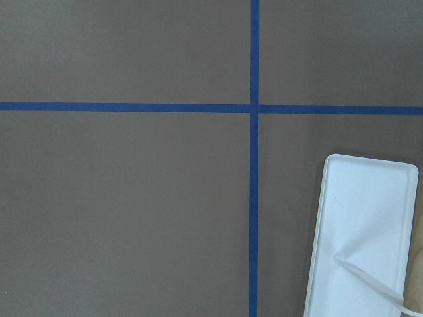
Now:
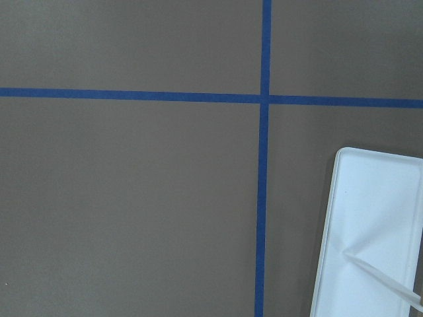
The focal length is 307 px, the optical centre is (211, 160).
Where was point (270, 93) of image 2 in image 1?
[260, 103]
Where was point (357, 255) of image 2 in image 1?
[347, 260]
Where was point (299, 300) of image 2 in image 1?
[292, 304]
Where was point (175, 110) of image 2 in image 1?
[168, 121]
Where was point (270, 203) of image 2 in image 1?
[262, 210]
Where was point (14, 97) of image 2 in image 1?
[13, 111]
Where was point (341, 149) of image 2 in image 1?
[329, 156]
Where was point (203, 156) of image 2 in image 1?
[196, 165]
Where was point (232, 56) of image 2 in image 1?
[223, 68]
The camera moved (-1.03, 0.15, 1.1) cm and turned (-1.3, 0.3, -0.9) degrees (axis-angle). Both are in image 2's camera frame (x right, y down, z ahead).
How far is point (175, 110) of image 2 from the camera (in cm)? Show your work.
In image 1: (168, 121)
Lens distortion: small
Without the rotation = (168, 121) rotated by (1.3, -0.3, 0.9) degrees = (167, 113)
Shift in x = 167 − 175 = -8 px, too small to triangulate
Depth by eye ≈ 34.8 cm
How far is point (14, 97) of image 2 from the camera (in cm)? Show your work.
In image 1: (13, 111)
Lens distortion: small
Without the rotation = (13, 111) rotated by (1.3, -0.3, 0.9) degrees = (11, 101)
Shift in y = 101 − 97 = 4 px, too small to triangulate
Depth by eye ≈ 34.8 cm
